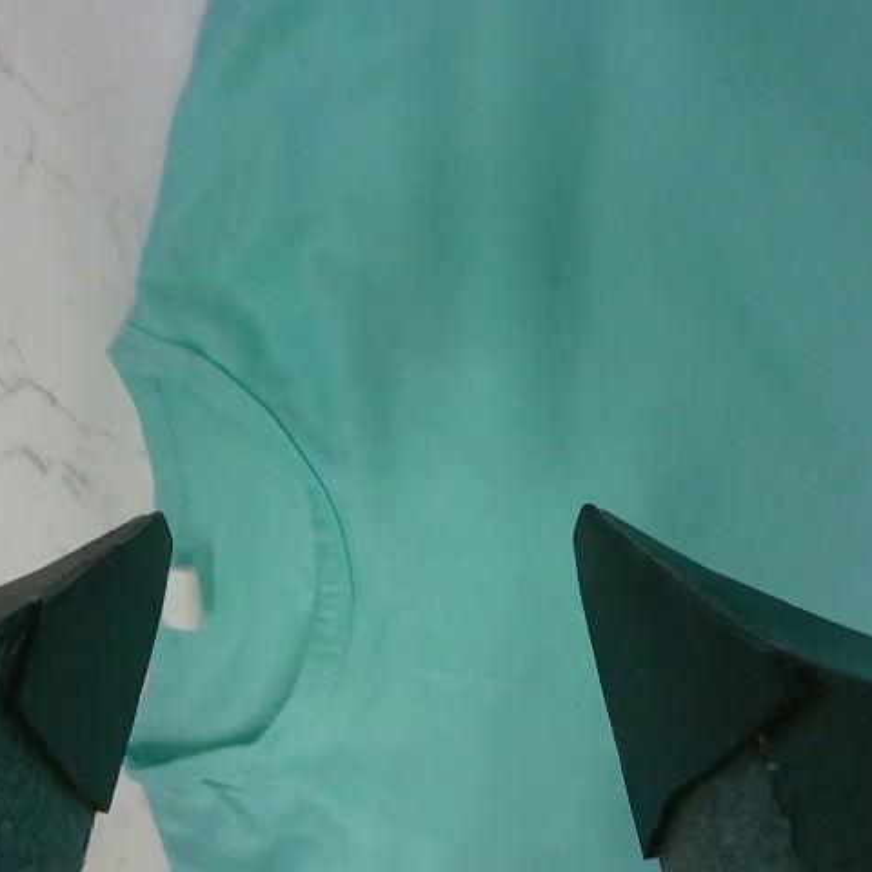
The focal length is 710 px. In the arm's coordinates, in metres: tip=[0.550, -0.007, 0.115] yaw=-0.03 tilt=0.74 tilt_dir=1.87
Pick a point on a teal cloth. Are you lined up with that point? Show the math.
Teal cloth: at (502, 264)
Going straight down, the gripper lands at: (449, 446)
Offset right in the picture ≈ 0.016 m
Offset up in the picture ≈ 0.059 m
Picture right, in the arm's axes = (cos(yaw), sin(yaw)) = (cos(-0.03), sin(-0.03)) = (1.000, -0.030)
Picture up, in the arm's axes = (-sin(yaw), cos(yaw)) = (0.030, 1.000)
Move = offset right × picture right + offset up × picture up = 0.016 × (1.000, -0.030) + 0.059 × (0.030, 1.000) = (0.018, 0.059) m
Goal = tip + move = (0.550, -0.007) + (0.018, 0.059) = (0.568, 0.052) m
Distance to move = √(0.018² + 0.059²) = 0.062 m
Lined up (within 0.02 m)? 0.062 ≥ 0.02, so no
